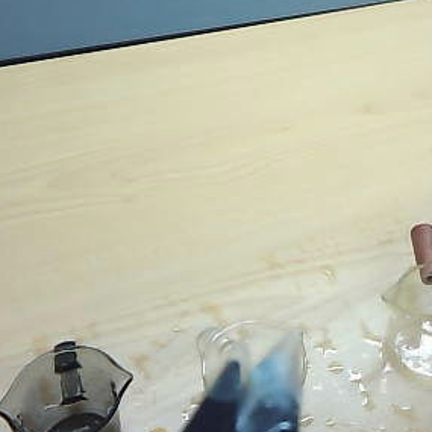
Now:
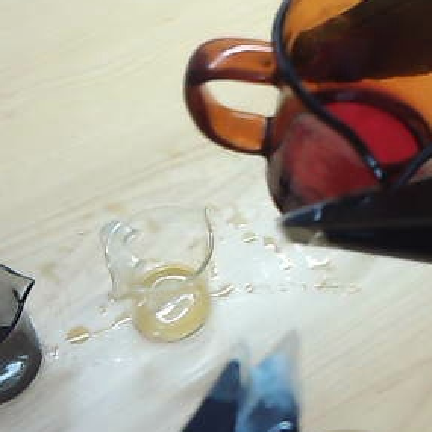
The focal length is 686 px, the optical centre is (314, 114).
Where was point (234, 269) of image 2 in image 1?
[316, 398]
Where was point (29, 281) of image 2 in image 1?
[128, 376]
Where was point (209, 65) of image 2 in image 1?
moved
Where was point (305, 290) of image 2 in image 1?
out of view
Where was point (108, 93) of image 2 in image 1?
[220, 193]
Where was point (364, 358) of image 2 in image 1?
out of view
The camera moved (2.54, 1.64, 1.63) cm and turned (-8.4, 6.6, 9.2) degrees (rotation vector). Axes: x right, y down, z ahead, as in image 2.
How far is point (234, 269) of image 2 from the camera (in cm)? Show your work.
Match in image 1: (316, 398)
Lens distortion: small
With the camera's turn undone = (316, 398) rotated by (8.4, -6.6, -9.2) degrees = (274, 290)
Disparity in x = 274 − 234 = 40 px
Pixels from centre = 274 − 314 = -40 px
Depth = (focal length × move right − pixels from centre × move ahead) / disparity = (686 × 2.54 − (-40) × 1.63) / 40 = (1742.44 − (-65.2)) / 40 = 1807.64 / 40 = 45.2 cm
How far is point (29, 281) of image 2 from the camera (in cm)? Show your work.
Match in image 1: (128, 376)
Lens distortion: small
With the camera's turn undone = (128, 376) rotated by (8.4, -6.6, -9.2) degrees = (88, 305)
Disparity in x = 88 − 29 = 59 px
Pixels from centre = 88 − 314 = -226 px
Depth = (focal length × move right − pixels from centre × move ahead) / disparity = (686 × 2.54 − (-226) × 1.63) / 59 = (1742.44 − (-368.38)) / 59 = 2110.82 / 59 = 35.8 cm
